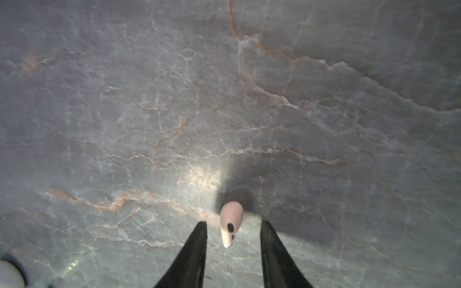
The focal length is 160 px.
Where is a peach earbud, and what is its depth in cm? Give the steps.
Location: (231, 217)
Edge pixels: (228, 247), (233, 201)
Size in the image = sqrt((233 - 228)^2 + (247 - 201)^2) = 46 px
True size: about 2.8 cm
Distance from the camera = focal length * true size / size in the image = 160 * 2.8 / 46 = 9.7 cm
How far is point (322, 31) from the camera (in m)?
0.071
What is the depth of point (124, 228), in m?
0.132
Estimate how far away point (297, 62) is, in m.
0.076
